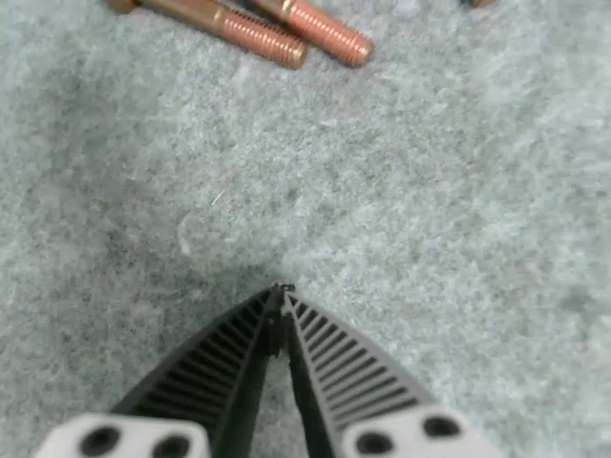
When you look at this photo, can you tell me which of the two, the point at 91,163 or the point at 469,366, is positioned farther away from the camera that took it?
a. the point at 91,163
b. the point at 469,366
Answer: a.
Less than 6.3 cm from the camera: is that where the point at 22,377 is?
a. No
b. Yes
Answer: a.
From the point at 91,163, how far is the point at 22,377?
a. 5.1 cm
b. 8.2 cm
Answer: b.
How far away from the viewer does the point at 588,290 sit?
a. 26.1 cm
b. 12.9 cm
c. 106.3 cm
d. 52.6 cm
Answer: b.
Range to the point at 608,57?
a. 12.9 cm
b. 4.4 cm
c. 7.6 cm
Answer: a.
